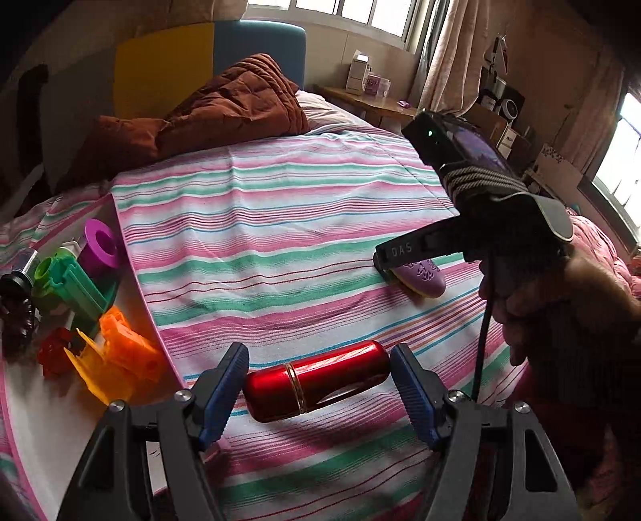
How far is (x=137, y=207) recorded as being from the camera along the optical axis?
0.236 m

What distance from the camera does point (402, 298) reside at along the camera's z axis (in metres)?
0.222

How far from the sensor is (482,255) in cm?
11.3

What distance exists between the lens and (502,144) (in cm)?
144.5

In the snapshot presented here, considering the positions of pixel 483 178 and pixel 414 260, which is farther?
pixel 414 260

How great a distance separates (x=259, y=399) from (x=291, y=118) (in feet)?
1.696

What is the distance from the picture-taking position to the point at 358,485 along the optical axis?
4.50 inches

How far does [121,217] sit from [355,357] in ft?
1.004

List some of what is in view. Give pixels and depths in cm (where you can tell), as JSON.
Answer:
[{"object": "white tray", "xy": [132, 289], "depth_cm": 16.9}, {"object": "brown quilt", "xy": [224, 103], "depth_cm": 35.6}, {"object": "striped sheet", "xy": [281, 225], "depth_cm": 26.2}, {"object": "red metal cylinder", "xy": [316, 381], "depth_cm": 10.5}, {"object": "purple spool", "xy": [100, 249]}, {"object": "lilac shell", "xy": [421, 276], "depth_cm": 21.4}]

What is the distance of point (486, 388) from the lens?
170 millimetres

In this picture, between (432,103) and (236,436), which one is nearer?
(236,436)

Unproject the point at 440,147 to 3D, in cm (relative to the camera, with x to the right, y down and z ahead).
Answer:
(7.3, -8.0, 11.9)

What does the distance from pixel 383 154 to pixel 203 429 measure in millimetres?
536

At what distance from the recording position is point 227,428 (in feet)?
0.410

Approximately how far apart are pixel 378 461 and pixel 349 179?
36.3 cm

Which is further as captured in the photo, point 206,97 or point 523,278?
point 206,97

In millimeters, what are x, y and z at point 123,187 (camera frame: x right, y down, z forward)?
(-285, -136, 257)

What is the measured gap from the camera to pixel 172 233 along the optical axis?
8.81 inches
